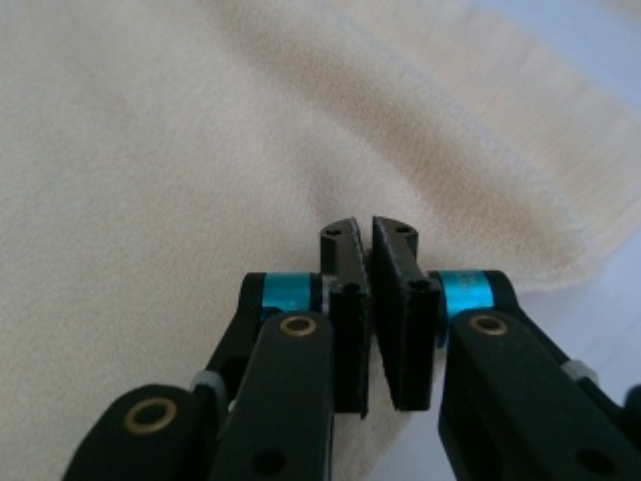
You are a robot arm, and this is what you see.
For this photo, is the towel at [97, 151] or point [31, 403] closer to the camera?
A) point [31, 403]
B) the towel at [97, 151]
A)
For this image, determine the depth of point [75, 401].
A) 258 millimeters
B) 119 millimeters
B)
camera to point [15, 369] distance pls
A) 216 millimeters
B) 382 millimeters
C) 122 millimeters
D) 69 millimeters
C)
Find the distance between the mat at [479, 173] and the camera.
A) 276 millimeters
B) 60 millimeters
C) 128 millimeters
C)
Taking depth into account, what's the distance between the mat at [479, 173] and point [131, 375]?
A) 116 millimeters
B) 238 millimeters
A)
